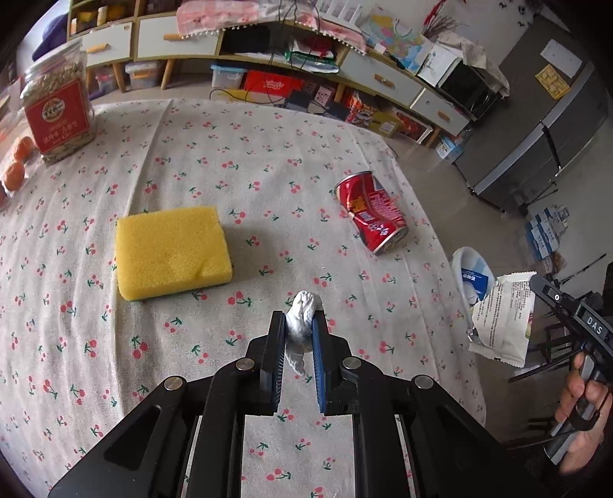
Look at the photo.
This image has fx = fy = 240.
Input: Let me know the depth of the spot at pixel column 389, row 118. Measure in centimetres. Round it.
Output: about 106 cm
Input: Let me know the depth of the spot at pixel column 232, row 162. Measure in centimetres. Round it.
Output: about 24 cm
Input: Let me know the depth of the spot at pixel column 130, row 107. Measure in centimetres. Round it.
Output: about 22 cm
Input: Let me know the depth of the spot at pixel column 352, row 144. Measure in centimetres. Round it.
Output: about 34 cm
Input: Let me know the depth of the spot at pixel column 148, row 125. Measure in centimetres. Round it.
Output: about 22 cm
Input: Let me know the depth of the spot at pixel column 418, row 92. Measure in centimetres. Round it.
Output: about 94 cm
